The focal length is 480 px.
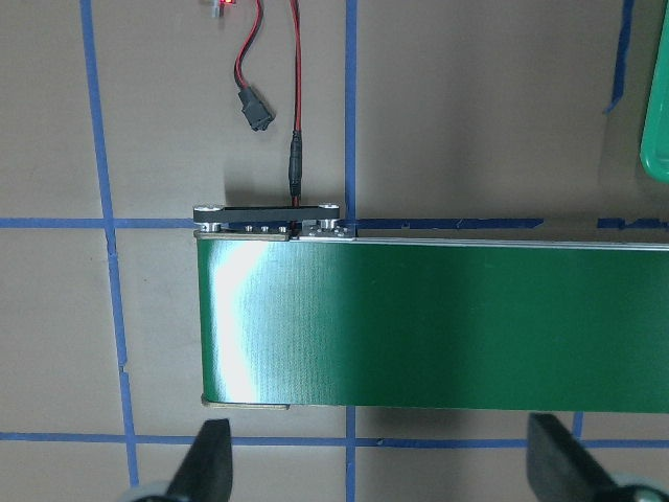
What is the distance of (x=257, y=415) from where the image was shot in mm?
521

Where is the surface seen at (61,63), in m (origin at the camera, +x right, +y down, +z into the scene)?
(-0.257, -0.176, 0.449)

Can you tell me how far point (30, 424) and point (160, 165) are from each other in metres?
0.33

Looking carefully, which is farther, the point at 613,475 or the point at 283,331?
the point at 613,475

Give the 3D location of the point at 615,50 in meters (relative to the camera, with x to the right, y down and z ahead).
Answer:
(0.250, -0.182, 0.435)

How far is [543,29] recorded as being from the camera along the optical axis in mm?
433

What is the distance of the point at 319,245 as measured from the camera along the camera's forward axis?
40.6cm

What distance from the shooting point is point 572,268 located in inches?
15.82

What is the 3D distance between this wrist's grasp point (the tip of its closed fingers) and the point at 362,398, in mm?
281

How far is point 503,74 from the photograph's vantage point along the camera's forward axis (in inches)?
17.40

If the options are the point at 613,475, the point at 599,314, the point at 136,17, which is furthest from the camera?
the point at 613,475

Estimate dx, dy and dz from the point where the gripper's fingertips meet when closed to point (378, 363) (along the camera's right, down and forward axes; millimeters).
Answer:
(24, 39, 264)

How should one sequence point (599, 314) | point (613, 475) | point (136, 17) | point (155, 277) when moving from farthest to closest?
point (613, 475) > point (155, 277) > point (136, 17) > point (599, 314)

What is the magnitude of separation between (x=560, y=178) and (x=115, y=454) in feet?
1.80

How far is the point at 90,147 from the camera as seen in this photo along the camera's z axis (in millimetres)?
465

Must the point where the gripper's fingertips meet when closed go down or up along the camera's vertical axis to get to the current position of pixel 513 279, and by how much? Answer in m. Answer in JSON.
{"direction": "up", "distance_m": 0.035}

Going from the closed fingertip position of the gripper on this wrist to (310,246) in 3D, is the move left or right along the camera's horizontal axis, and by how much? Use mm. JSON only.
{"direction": "left", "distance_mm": 35}

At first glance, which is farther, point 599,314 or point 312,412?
point 312,412

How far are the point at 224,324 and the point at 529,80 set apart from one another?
352mm

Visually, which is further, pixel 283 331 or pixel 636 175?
pixel 636 175

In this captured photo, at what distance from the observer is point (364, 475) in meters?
0.53

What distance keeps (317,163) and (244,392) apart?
8.73 inches

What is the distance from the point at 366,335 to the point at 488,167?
197mm

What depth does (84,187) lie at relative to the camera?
474mm

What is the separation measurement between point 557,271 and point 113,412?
471 mm

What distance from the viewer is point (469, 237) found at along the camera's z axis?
474 mm

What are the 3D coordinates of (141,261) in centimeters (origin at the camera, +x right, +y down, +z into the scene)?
(-19.7, 0.9, 48.9)
